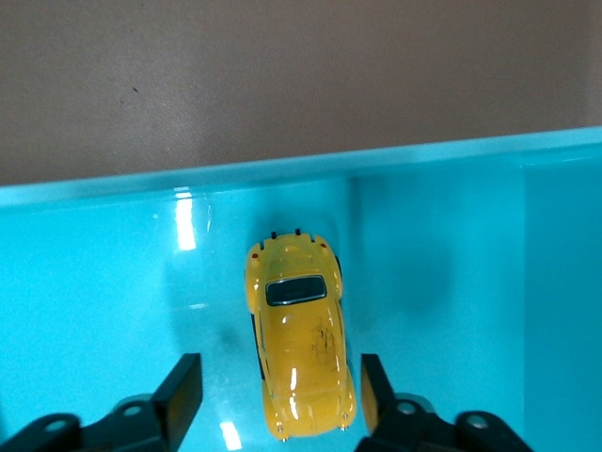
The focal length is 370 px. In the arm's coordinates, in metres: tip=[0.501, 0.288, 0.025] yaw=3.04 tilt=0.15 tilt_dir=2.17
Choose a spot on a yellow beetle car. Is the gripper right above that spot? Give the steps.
Yellow beetle car: at (299, 337)
Spot straight below the gripper: (281, 368)
Offset right in the picture ≈ 0.008 m
Offset up in the picture ≈ 0.024 m
Picture right, in the arm's axes = (cos(yaw), sin(yaw)) = (cos(3.04), sin(3.04)) = (-0.995, 0.101)
Picture up, in the arm's axes = (-sin(yaw), cos(yaw)) = (-0.101, -0.995)
Move = offset right · picture right + offset up · picture up = 0.008 · (-0.995, 0.101) + 0.024 · (-0.101, -0.995) = (-0.010, -0.023) m
New position = tip + move = (0.501, 0.288) + (-0.010, -0.023) = (0.491, 0.265) m
Distance to move = √((-0.010)² + (-0.023)²) = 0.025 m
Lined up (within 0.02 m)? 0.025 ≥ 0.02, so no
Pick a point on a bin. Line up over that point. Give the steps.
Bin: at (114, 310)
Spot straight below the gripper: (281, 368)
Offset right in the picture ≈ -0.080 m
Offset up in the picture ≈ 0.022 m
Picture right, in the arm's axes = (cos(yaw), sin(yaw)) = (cos(3.04), sin(3.04)) = (-0.995, 0.101)
Picture up, in the arm's axes = (-sin(yaw), cos(yaw)) = (-0.101, -0.995)
Move = offset right · picture right + offset up · picture up = -0.080 · (-0.995, 0.101) + 0.022 · (-0.101, -0.995) = (0.077, -0.030) m
New position = tip + move = (0.501, 0.288) + (0.077, -0.030) = (0.578, 0.258) m
Distance to move = √(0.077² + (-0.030)²) = 0.083 m
Lined up before moving (within 0.02 m)? 0.083 ≥ 0.02, so no
